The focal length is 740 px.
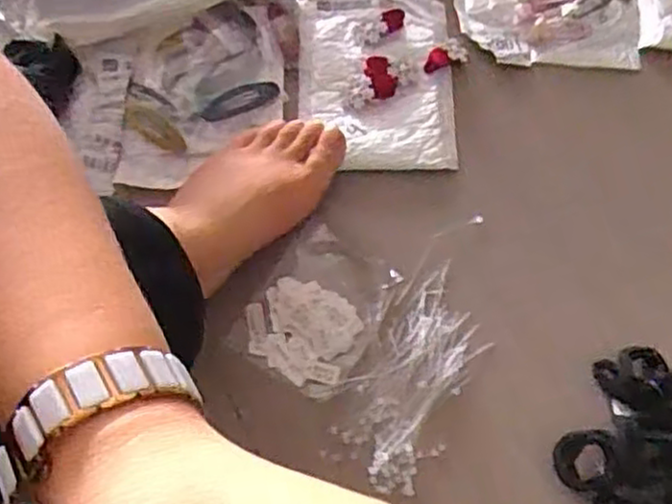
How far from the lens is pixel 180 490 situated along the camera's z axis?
0.145m

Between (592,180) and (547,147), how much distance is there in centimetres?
4.4

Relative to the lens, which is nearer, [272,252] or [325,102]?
[272,252]

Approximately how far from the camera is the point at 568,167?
602 millimetres

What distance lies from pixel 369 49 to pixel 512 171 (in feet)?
0.511

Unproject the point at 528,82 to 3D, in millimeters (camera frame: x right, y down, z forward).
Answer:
(159, -140, 638)

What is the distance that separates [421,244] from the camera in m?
0.560

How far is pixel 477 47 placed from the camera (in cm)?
63.9

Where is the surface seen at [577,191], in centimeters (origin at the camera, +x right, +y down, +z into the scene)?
(18.7, -4.6, 59.5)

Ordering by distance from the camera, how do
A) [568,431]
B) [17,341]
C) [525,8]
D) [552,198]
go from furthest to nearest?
[525,8]
[552,198]
[568,431]
[17,341]

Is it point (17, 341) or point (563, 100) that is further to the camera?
point (563, 100)

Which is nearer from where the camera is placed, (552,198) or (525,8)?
(552,198)

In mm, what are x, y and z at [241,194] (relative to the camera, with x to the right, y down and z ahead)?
(-66, -40, 516)

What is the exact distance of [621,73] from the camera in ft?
2.111

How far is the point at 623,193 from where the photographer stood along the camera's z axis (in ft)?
1.966

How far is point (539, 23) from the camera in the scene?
2.138ft

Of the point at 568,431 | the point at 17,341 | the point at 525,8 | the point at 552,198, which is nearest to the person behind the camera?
the point at 17,341

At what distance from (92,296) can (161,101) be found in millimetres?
445

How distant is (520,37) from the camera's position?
0.650 metres

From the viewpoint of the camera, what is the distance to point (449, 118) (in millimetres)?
605

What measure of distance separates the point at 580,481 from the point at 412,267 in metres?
0.186

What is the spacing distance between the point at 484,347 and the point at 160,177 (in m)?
0.279

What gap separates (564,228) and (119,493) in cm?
49.4
